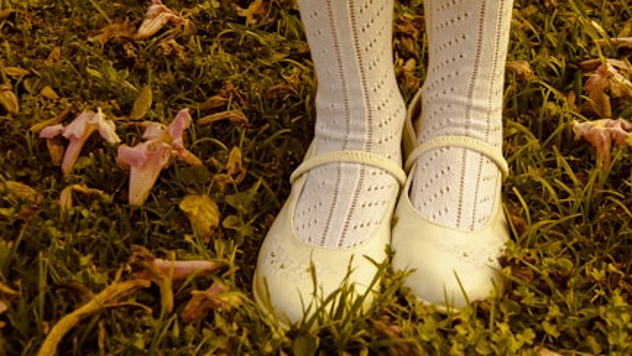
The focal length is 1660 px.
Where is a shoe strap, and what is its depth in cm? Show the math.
Pixel: (350, 158)
Opposite edges: (299, 163), (403, 167)
Apparent span = √((403 − 299)² + (167 − 163)²) = 104 px
True span ≈ 7.2 cm
Depth = focal length × true span ÷ apparent span = 1660 × 7.2 ÷ 104 = 114.9 cm
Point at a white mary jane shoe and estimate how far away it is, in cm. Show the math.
Pixel: (312, 264)
Opposite edges: (277, 321), (378, 156)
Apparent span = √((378 − 277)² + (321 − 156)²) = 193 px
True span ≈ 12.9 cm
Depth = focal length × true span ÷ apparent span = 1660 × 12.9 ÷ 193 = 111.0 cm
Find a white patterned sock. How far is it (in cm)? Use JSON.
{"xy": [343, 12], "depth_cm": 110.7}
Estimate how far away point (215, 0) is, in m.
1.458
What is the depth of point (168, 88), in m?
1.339
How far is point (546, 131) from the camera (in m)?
1.299
